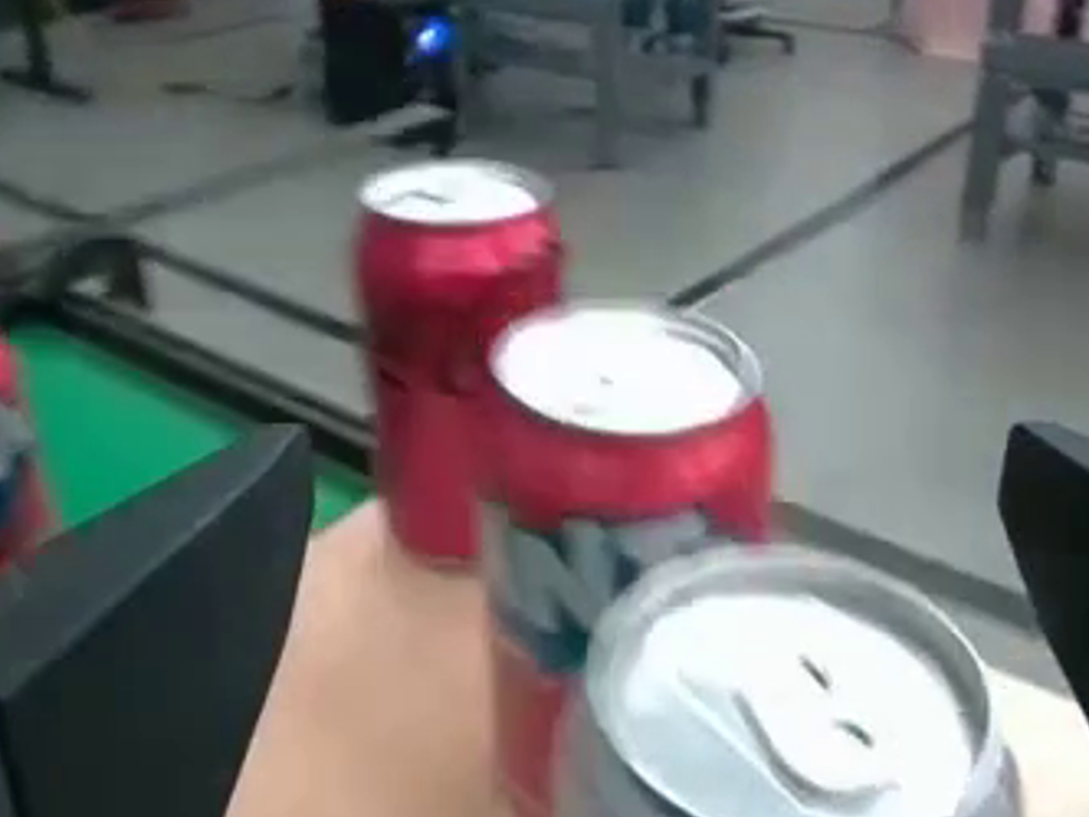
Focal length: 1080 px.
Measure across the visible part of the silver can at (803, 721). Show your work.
Physical span ≈ 6.3 cm
Edge pixels: (569, 721), (995, 721)
Apparent span = 995 − 569 = 426 px
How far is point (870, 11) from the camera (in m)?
4.880
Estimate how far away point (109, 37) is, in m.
4.963
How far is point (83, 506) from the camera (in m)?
0.455
